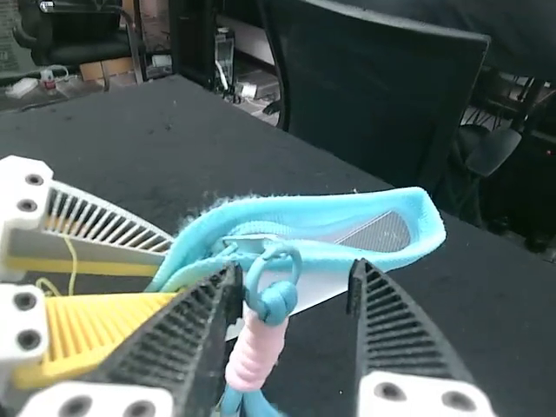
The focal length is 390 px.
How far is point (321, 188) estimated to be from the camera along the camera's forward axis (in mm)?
477

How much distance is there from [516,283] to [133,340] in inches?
15.62

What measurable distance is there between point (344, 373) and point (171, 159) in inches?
12.74

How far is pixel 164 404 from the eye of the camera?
0.073m

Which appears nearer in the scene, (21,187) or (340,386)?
(21,187)

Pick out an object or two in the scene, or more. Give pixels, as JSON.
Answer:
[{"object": "dark chair", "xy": [373, 96]}, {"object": "pouch", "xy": [365, 228]}]

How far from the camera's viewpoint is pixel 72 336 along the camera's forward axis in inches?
4.86

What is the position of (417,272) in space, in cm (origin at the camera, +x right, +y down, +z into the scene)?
(12.9, 6.2, 38.4)

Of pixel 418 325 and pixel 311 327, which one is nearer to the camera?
pixel 418 325

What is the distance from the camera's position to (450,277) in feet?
1.256

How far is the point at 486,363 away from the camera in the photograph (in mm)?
319

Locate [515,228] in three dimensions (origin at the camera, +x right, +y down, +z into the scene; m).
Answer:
(0.789, 0.069, 1.351)

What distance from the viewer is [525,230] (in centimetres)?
133.2

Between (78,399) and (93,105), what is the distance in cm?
58.9

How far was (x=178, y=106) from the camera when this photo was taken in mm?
596

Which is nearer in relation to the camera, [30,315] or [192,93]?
[30,315]

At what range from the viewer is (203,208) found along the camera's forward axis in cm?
42.4

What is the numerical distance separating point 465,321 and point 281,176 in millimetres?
256
